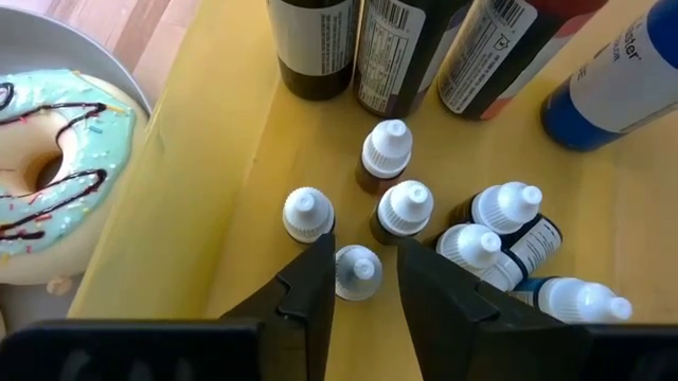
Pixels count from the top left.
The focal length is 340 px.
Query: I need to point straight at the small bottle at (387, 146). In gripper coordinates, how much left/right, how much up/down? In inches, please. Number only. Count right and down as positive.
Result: [0.2, -1.2]
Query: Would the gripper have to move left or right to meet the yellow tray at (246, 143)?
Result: left
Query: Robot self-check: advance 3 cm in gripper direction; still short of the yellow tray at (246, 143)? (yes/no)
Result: Yes.
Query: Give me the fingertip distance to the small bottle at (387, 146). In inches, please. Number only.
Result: 1.4
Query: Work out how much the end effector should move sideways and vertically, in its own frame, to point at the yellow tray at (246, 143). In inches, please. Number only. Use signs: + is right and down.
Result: [-2.1, -0.9]
